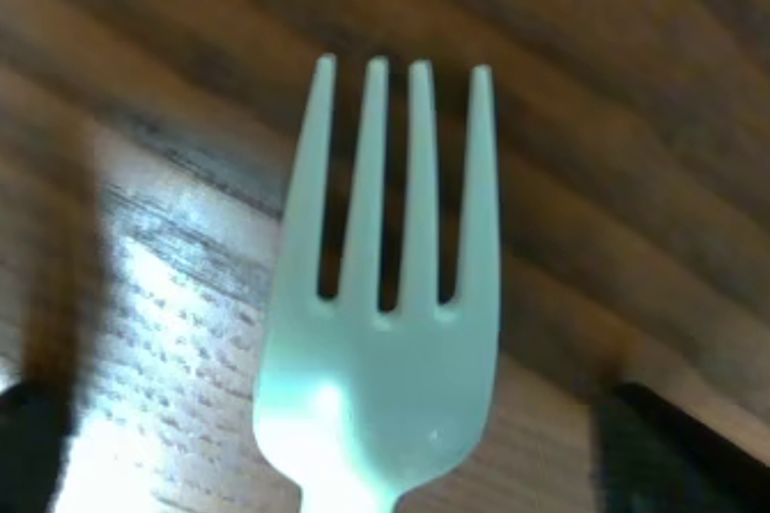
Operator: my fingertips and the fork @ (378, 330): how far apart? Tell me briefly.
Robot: Measured from the fingertips, the fork @ (378, 330) is 2.6 cm away.
